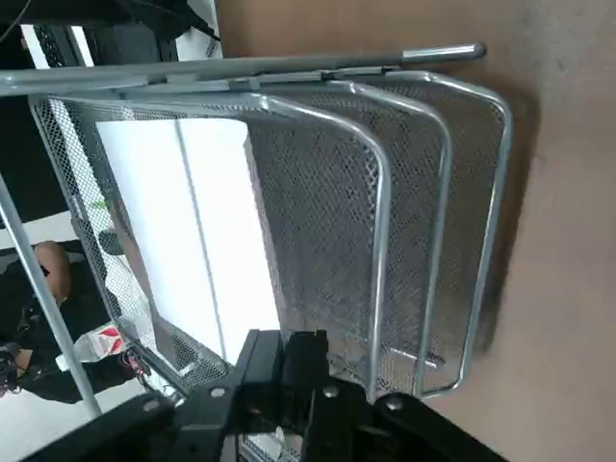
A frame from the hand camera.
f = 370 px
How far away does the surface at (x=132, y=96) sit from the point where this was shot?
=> 20.4 cm
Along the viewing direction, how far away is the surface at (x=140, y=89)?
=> 19.7 cm
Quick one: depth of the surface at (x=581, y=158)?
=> 24.0 cm
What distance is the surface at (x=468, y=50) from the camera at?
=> 25.7 cm
